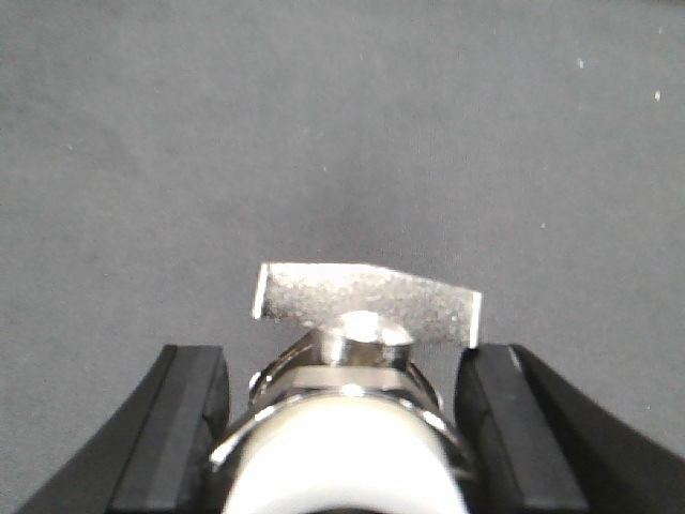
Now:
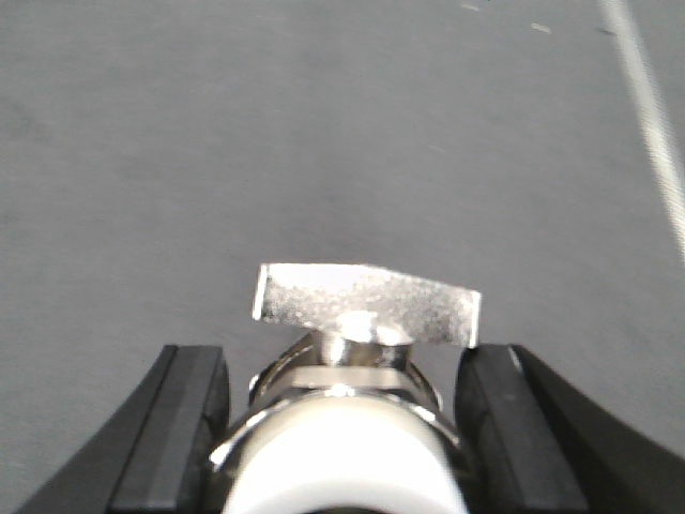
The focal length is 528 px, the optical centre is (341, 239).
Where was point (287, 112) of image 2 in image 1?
[378, 165]
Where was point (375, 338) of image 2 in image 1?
moved
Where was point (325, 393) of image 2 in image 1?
moved
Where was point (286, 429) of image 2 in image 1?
on the gripper
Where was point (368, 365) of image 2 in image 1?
moved
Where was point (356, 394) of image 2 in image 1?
moved
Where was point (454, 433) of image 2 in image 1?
on the gripper
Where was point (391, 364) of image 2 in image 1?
on the gripper
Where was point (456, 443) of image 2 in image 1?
on the gripper
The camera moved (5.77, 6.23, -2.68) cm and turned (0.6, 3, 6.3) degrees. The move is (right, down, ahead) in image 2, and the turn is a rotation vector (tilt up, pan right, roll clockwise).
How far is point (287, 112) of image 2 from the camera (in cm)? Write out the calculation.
In image 1: (378, 165)
Lens distortion: small
Corrected for the turn = (378, 165) rotated by (-0.6, -3, -6.3) degrees = (342, 169)
Shift in y = 169 − 112 = 57 px
Pixels from centre = 169 − 239 = -70 px
Depth = (focal length × move down − pixels from centre × move ahead) / shift = (528 × 6.23 − (-70) × (-2.68)) / 57 = (3289.44 − 187.6) / 57 = 3101.84 / 57 = 54.4 cm
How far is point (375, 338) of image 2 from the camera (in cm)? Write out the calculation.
In image 1: it moved, so can't triangulate
Depth ≈ 10.3 cm
